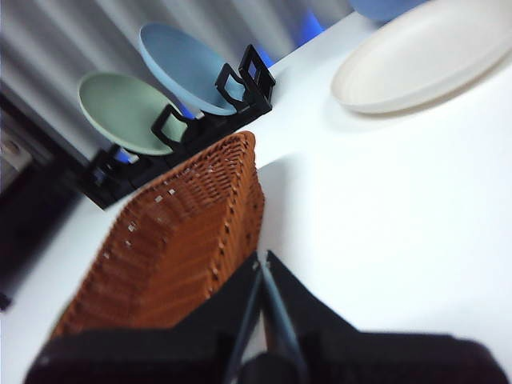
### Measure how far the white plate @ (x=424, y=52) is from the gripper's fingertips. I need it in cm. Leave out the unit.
36.8

